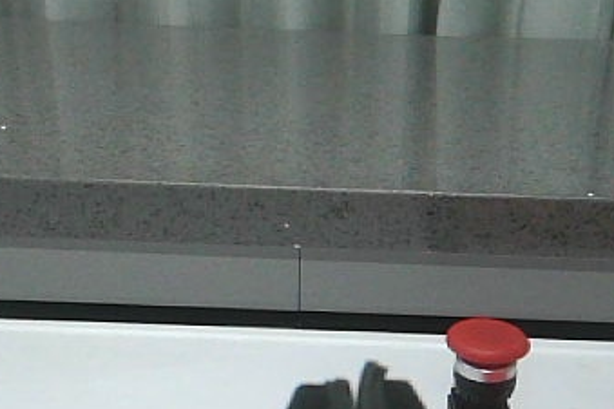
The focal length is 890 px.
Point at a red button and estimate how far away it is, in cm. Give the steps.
Pixel: (488, 342)
Endpoints: (448, 343), (529, 343)
Span in pixels = 529 - 448 = 81 px
Real span: about 3.7 cm
Depth = focal length * real span / span in pixels = 890 * 3.7 / 81 = 40.7 cm
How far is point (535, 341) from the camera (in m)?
0.573
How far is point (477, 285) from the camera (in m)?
0.575
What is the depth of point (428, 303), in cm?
58.2
